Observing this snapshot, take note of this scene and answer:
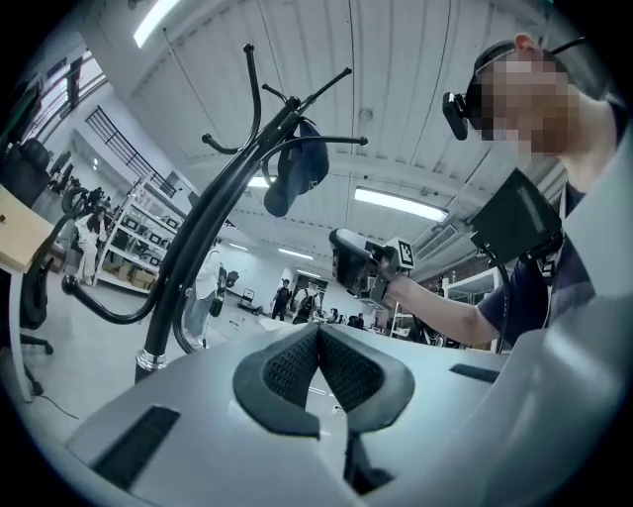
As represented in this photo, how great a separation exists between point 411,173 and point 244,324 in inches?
170.71

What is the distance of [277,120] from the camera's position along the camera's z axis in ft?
0.84

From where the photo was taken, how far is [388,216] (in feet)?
7.95

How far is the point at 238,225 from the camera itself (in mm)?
4266

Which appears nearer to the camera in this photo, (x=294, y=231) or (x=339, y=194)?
(x=339, y=194)

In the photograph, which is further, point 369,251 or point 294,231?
point 294,231

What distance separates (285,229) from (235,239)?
2113mm

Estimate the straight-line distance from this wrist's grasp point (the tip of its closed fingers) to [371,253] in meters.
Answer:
0.20

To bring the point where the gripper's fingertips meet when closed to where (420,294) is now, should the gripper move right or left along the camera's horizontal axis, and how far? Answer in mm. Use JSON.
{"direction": "right", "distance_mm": 208}

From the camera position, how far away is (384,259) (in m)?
0.28

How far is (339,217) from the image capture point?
9.548ft

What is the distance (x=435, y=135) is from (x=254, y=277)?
17.481 feet

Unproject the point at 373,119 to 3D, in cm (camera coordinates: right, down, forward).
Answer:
(56.5, -132.2, 114.6)

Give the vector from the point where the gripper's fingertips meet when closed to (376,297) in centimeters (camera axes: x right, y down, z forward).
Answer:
(10.7, 3.5, 16.0)

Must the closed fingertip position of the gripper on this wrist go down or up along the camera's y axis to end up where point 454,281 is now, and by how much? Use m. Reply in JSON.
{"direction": "down", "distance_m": 0.389}

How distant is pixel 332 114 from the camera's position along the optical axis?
3.995ft

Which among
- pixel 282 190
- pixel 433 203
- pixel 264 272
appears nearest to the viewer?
pixel 282 190

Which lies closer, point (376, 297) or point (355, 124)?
point (376, 297)

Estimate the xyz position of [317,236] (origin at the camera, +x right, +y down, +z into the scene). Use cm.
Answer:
(3.5, -40.0, 376.0)

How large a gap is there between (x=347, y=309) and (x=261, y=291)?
283.9cm

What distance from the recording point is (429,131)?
101.9 cm

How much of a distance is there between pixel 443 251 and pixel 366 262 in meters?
2.92

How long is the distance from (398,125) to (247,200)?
9.988 ft

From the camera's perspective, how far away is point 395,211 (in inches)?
88.96

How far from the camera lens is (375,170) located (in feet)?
5.03

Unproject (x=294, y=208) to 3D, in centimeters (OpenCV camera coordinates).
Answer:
(-47.2, -92.0, 306.9)

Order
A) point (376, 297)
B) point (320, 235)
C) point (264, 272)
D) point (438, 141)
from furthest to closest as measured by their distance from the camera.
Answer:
point (264, 272) > point (320, 235) > point (438, 141) > point (376, 297)
